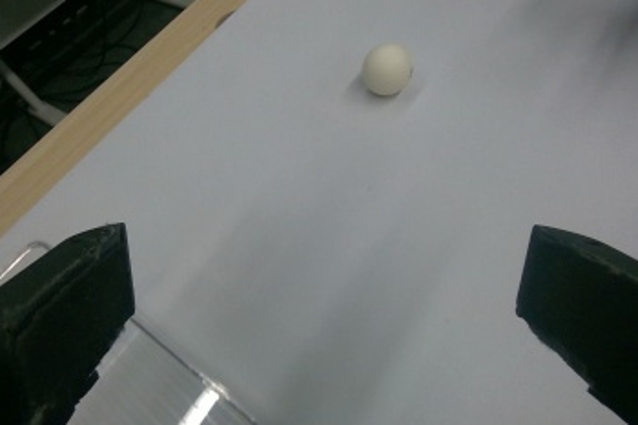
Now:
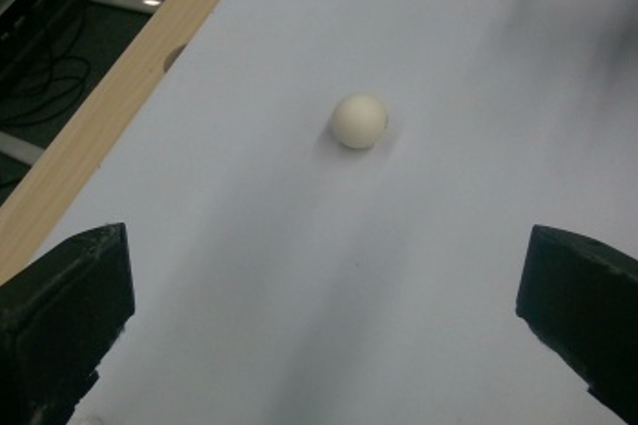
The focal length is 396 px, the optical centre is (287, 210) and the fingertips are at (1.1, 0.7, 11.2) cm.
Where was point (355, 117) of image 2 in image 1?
[383, 66]
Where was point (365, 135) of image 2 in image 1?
[391, 83]
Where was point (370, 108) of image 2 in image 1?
[398, 57]
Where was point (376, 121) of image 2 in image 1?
[402, 69]
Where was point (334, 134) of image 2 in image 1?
[364, 81]
